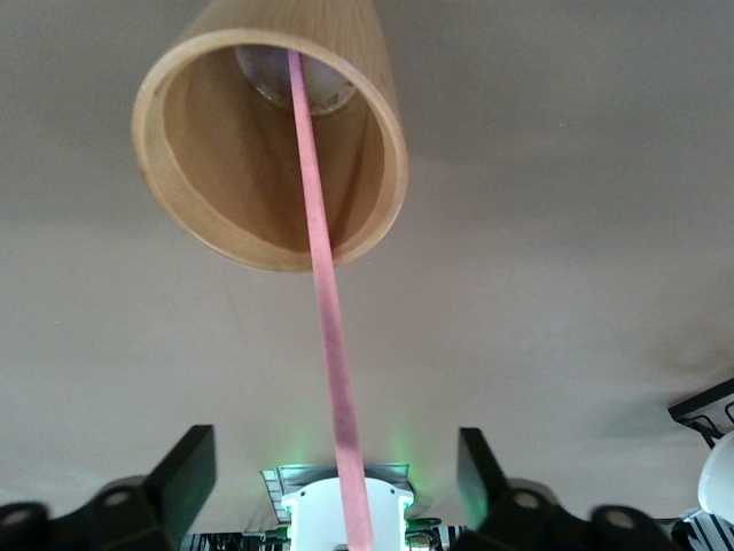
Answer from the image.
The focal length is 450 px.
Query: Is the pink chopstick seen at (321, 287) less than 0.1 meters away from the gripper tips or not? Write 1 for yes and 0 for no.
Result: 1
